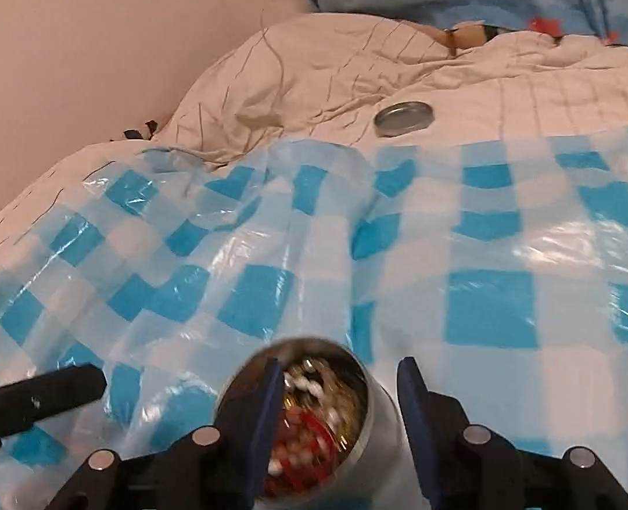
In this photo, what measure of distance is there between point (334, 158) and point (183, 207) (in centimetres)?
23.6

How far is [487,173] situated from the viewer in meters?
0.354

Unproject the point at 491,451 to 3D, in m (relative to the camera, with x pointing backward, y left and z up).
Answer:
(-0.065, -0.040, -0.045)

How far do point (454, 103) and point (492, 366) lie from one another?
0.508 meters

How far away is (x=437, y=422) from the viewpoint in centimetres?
8.3

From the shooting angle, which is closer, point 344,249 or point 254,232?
point 344,249

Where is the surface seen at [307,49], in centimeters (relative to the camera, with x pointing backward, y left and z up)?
(-76.2, 2.5, 49.7)

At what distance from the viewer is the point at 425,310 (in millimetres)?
208

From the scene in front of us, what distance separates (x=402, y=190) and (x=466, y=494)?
1.107ft

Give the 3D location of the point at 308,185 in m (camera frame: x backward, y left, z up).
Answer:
(-0.323, 0.005, 0.064)

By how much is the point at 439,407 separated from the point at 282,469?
0.122m

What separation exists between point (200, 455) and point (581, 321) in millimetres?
208

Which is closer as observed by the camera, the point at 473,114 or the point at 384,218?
the point at 384,218

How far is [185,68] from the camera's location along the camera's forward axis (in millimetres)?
872

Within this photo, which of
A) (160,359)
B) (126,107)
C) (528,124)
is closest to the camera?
(160,359)

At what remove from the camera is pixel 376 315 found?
242 millimetres

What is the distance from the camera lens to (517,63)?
0.545m

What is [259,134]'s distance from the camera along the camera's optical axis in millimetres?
696

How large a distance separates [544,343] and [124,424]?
325 millimetres

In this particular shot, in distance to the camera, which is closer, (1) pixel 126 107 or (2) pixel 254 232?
(2) pixel 254 232

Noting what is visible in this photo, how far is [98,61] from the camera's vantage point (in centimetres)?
67.4

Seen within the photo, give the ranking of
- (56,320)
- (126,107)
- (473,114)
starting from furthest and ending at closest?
(126,107), (473,114), (56,320)

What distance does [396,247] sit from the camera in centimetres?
29.0
